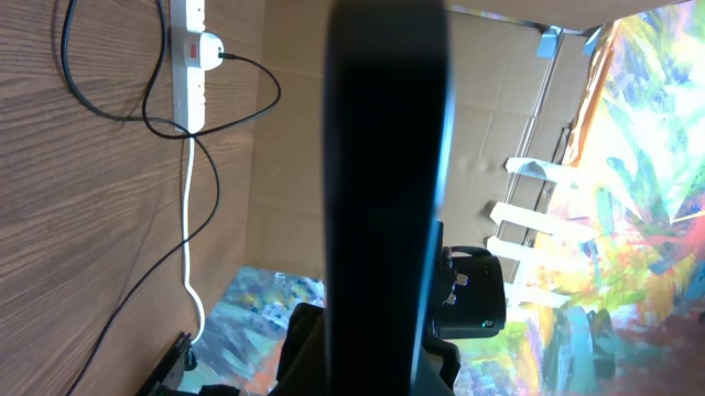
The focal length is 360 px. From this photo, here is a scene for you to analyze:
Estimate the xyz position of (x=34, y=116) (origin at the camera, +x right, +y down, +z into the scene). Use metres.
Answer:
(-0.278, -0.072, 0.309)

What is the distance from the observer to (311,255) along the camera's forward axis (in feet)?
3.66

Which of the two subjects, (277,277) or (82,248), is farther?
(277,277)

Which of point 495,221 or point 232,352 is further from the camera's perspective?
point 232,352

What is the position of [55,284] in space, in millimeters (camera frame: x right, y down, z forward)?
(-307, 89, 365)

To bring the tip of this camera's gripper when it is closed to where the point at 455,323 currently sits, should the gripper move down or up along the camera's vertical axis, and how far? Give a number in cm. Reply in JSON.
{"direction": "down", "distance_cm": 5.6}

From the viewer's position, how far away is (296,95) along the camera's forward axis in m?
0.97

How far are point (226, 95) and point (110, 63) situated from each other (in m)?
0.36

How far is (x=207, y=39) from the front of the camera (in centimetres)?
49.6

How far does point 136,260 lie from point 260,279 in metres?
0.67

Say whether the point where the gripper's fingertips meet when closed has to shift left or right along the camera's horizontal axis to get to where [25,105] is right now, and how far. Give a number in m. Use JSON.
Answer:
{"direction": "left", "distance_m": 0.277}

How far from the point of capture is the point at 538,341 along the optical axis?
1198 mm

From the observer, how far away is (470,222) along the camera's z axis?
1.06 m

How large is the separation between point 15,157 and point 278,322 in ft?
3.31

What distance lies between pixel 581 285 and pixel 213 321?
120.6 cm

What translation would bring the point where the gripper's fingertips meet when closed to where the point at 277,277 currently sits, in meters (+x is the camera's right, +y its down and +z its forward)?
(-0.243, 0.220, 1.050)

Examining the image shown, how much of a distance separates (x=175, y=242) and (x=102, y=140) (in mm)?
269

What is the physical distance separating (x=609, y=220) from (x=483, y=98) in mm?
541

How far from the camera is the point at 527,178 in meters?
1.02

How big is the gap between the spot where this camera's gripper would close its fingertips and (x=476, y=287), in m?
0.19

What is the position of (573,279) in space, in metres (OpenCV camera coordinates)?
(0.693, 0.257, 1.119)

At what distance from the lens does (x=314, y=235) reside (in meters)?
1.09

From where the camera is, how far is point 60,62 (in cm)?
32.6

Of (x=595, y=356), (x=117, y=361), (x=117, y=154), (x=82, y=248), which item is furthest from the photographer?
(x=595, y=356)

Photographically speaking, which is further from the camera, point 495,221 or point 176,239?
point 495,221

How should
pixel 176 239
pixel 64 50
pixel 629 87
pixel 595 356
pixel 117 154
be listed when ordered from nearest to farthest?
pixel 64 50 → pixel 117 154 → pixel 176 239 → pixel 629 87 → pixel 595 356

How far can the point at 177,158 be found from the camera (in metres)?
0.58
